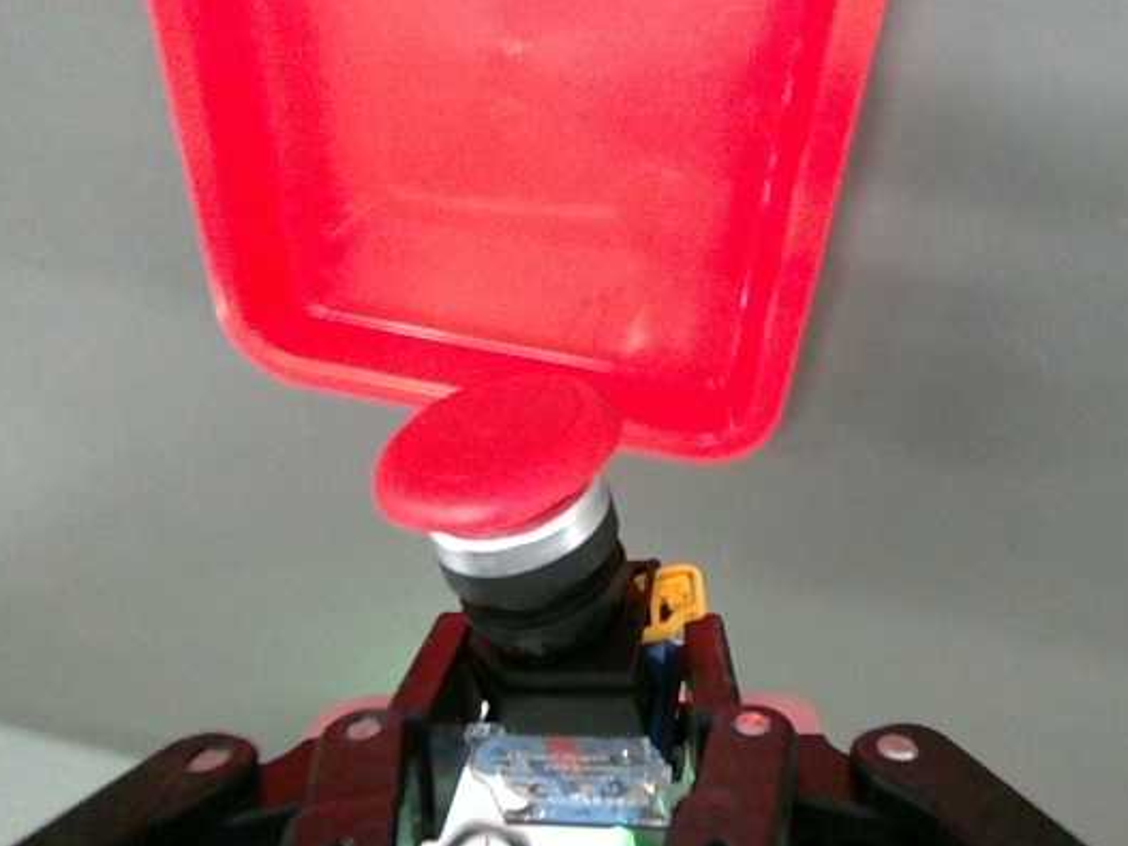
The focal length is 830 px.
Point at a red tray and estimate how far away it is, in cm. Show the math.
Position in the image: (514, 114)
Opposite edges: (187, 158), (842, 158)
Apparent span = 842 - 187 = 655 px
True span ≈ 26.6 cm
Depth = focal length * true span / apparent span = 830 * 26.6 / 655 = 33.7 cm
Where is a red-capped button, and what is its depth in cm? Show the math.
Position in the image: (491, 459)
Opposite edges: (376, 489), (619, 428)
Apparent span = sqrt((619 - 376)^2 + (489 - 428)^2) = 251 px
True span ≈ 3.8 cm
Depth = focal length * true span / apparent span = 830 * 3.8 / 251 = 12.6 cm
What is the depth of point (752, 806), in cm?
9.2
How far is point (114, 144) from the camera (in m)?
0.382
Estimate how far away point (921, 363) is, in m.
0.367
